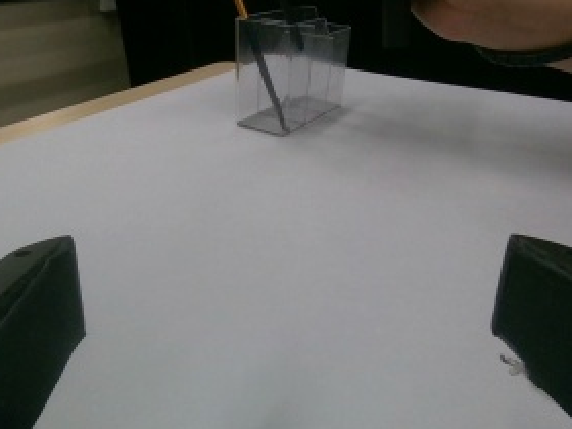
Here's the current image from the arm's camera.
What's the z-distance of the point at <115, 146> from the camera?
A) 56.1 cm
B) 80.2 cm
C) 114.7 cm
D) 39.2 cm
D
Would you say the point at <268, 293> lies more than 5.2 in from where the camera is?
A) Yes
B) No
A
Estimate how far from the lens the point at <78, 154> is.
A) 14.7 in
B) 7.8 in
A
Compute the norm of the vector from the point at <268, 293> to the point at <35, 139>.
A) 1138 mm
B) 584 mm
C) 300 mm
C
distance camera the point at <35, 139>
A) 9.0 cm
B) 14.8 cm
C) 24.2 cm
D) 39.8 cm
D
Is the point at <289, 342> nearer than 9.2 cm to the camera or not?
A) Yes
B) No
B
